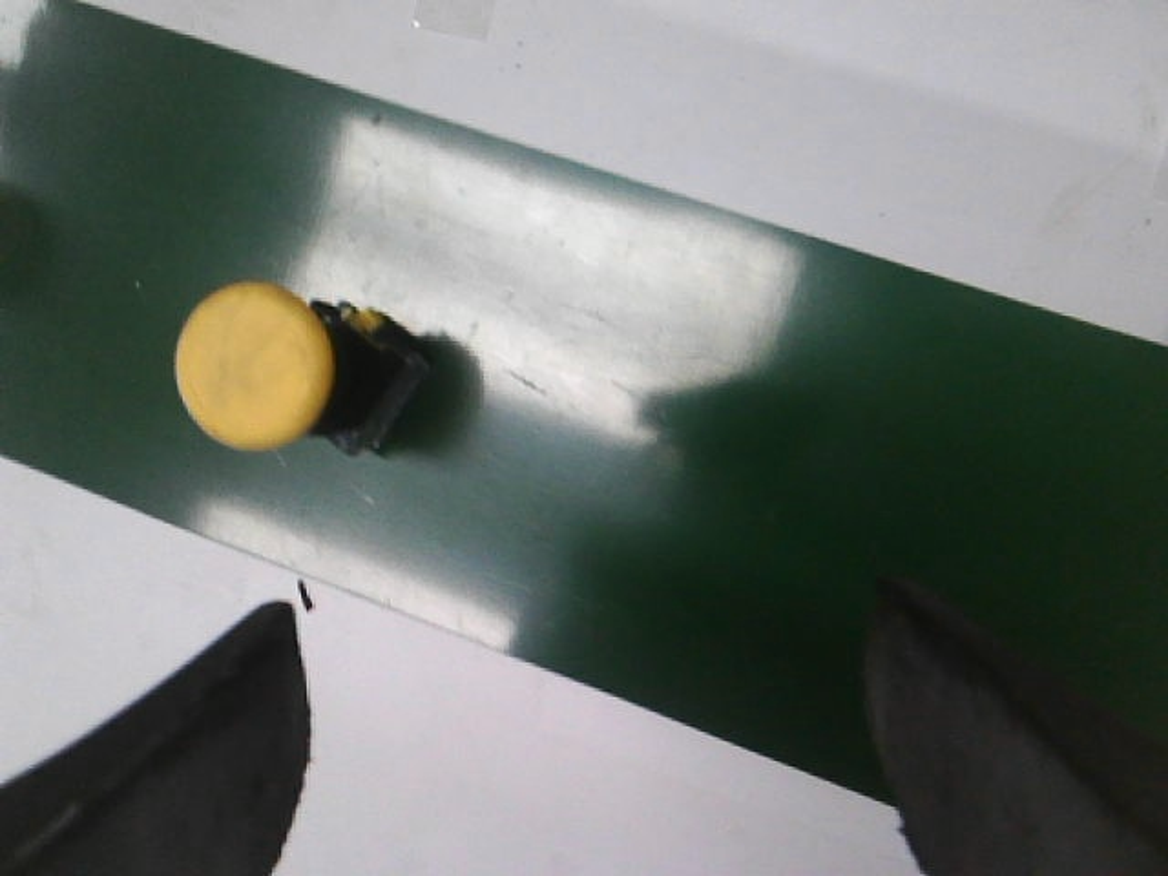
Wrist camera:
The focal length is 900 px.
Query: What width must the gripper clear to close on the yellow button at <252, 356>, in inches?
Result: 1.4 in
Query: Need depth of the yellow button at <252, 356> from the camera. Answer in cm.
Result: 20.6 cm
